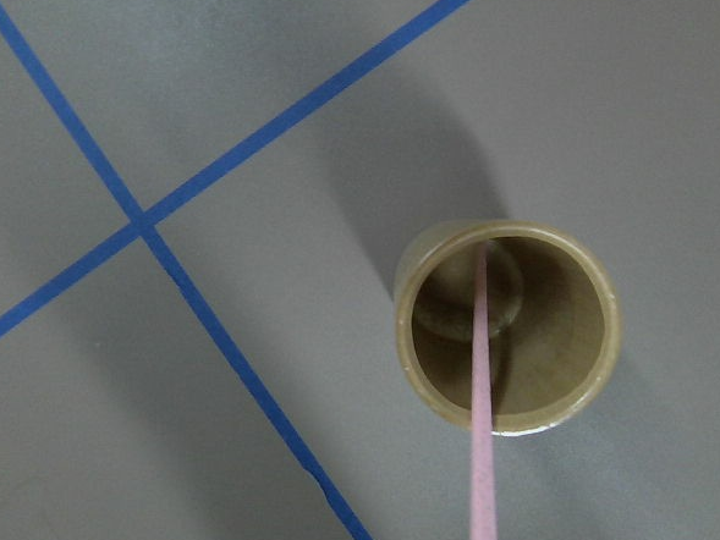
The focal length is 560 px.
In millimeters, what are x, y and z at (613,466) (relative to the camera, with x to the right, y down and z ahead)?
(152, 118, 339)

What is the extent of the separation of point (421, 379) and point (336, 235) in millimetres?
142

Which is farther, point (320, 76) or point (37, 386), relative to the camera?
point (37, 386)

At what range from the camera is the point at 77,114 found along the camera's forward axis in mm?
335

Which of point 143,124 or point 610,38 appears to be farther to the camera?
point 143,124

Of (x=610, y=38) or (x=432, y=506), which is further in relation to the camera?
(x=432, y=506)

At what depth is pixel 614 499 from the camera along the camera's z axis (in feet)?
1.118

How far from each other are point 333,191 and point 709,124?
21.4 centimetres

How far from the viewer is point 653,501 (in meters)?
0.339

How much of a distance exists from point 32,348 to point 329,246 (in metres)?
0.198

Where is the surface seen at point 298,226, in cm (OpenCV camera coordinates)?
(-3.6, -2.6, 33.5)

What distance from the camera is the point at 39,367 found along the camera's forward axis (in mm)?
354

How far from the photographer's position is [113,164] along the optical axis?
338mm

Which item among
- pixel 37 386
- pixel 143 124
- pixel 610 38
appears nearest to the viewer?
pixel 610 38

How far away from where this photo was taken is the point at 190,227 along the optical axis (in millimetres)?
339

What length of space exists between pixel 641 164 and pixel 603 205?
31 mm

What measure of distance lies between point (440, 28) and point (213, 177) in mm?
156

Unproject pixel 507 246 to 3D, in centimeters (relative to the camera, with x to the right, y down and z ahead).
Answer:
(8.2, -1.3, 31.1)

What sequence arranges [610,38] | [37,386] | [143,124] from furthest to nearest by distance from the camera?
[37,386], [143,124], [610,38]

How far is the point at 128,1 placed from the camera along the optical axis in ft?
1.072

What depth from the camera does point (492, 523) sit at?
0.168 meters

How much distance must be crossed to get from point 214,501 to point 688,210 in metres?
0.334

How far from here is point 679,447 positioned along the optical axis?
33.5 centimetres
